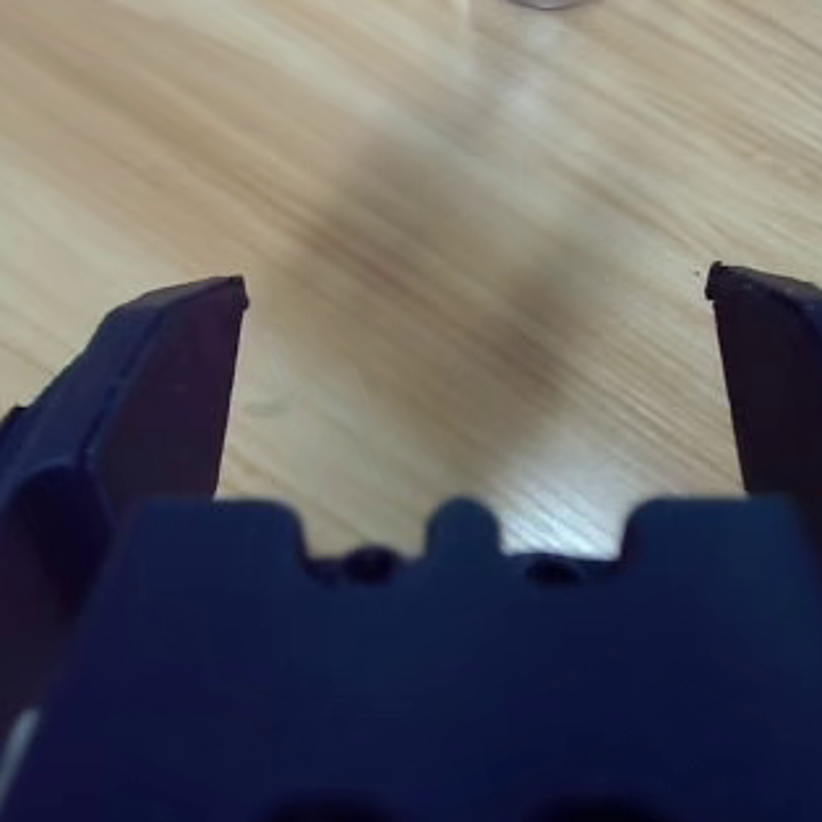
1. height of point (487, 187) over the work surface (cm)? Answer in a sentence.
It's 0.0 cm up.
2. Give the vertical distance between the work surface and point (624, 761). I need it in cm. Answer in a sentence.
It's 20.8 cm up.
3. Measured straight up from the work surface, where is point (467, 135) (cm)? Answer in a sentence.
Its height is 0.0 cm.
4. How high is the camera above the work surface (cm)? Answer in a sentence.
It's 25.4 cm up.
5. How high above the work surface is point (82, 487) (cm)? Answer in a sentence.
It's 17.9 cm up.
